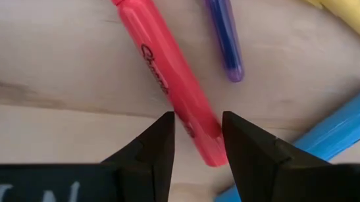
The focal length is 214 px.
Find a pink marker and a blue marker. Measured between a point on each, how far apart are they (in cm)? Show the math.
Pink marker: pixel (166, 83), depth ≈ 10.1 cm
Blue marker: pixel (337, 129), depth ≈ 11.3 cm
Gap across the image ≈ 9.4 cm
Depth gap = 11.3 - 10.1 = 1.2 cm
Total distance = √(gap across the image² + depth gap²) = √(9.4² + 1.2²) = 9.5 cm
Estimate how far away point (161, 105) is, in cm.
12.2
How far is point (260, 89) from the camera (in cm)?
12.0
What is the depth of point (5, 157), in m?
0.131
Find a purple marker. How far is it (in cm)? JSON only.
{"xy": [218, 17], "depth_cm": 10.0}
